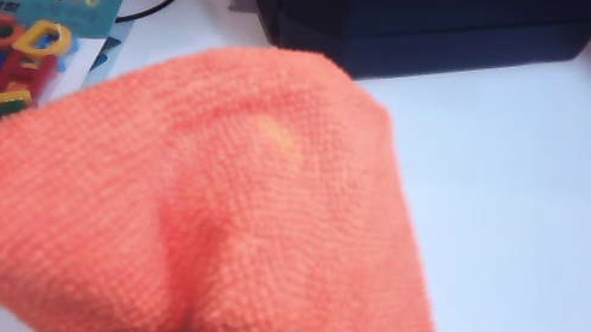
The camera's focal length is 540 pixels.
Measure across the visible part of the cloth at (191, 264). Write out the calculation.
Physical size ≈ 7.8 cm
Endpoints: (7, 306), (407, 216)
Apparent size = √((407 - 7)² + (306 - 216)²) = 410 px
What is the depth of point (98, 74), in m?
0.37
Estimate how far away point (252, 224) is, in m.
0.09
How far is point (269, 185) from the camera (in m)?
0.10
